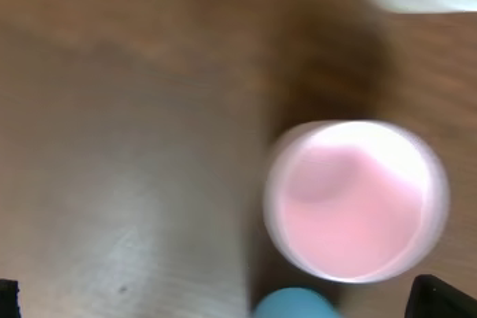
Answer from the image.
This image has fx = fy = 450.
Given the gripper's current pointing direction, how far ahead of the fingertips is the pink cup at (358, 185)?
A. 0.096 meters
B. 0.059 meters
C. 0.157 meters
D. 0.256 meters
C
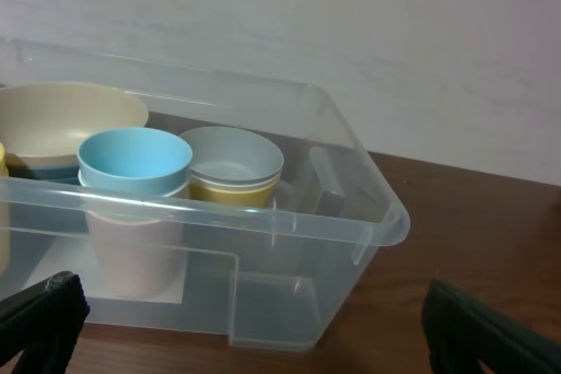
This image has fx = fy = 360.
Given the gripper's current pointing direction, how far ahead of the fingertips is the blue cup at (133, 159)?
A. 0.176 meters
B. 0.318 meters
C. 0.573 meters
A
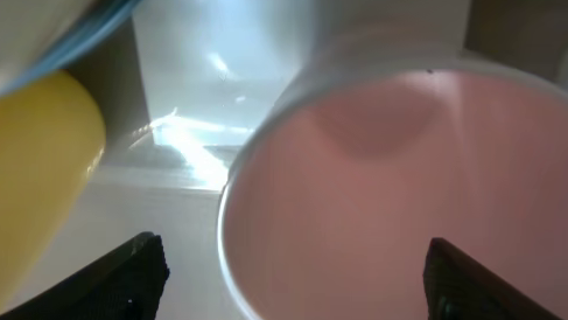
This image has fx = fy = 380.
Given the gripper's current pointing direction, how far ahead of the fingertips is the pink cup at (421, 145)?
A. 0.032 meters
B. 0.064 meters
B
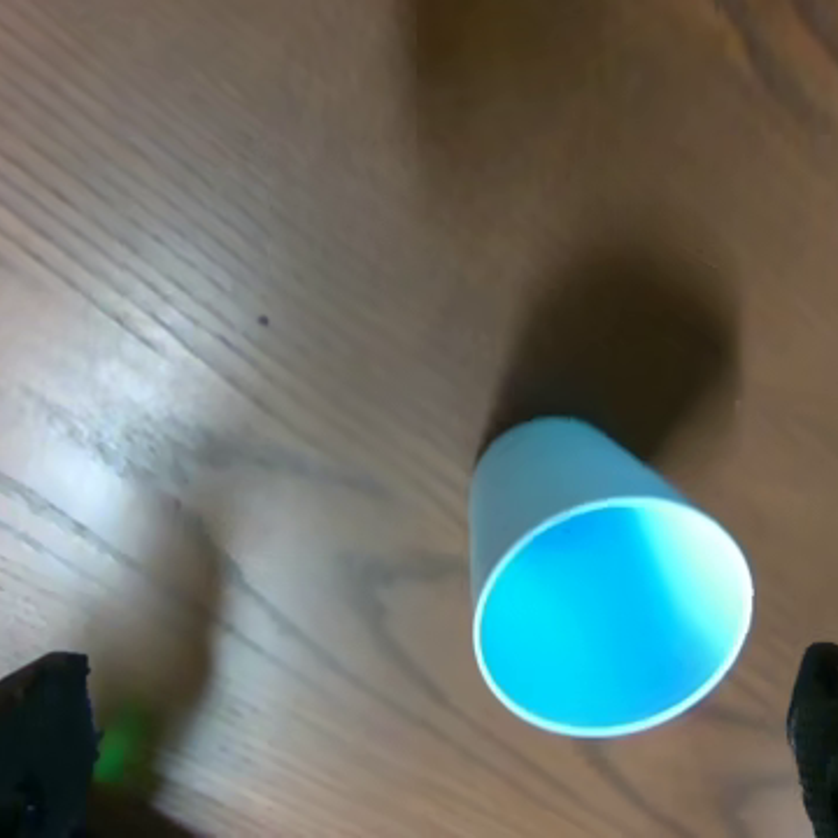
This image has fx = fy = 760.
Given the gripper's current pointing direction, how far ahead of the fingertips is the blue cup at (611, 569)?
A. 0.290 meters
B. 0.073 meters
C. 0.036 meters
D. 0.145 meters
D
